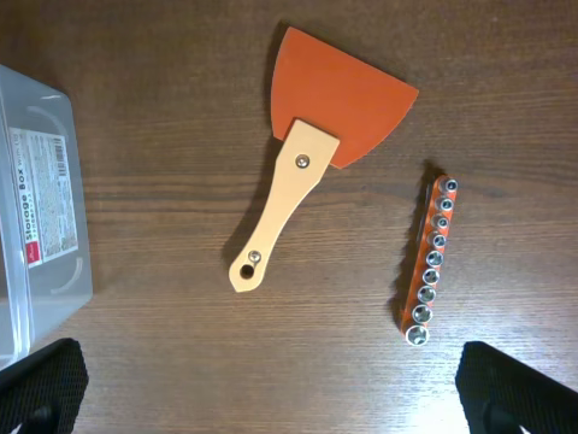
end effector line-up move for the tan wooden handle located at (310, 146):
28 millimetres right, then 2 millimetres up
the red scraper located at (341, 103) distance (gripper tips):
213 millimetres
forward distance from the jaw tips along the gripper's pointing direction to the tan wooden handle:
194 millimetres
